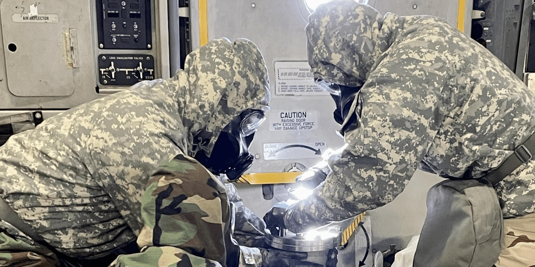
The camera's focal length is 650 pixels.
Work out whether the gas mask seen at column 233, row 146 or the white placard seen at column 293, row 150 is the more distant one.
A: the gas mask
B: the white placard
B
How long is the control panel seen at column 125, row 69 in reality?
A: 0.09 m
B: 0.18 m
B
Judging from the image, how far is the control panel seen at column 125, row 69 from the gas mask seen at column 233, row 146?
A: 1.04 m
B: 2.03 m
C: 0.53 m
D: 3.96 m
C
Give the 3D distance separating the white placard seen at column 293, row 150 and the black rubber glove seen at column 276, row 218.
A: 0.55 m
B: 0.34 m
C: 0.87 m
B
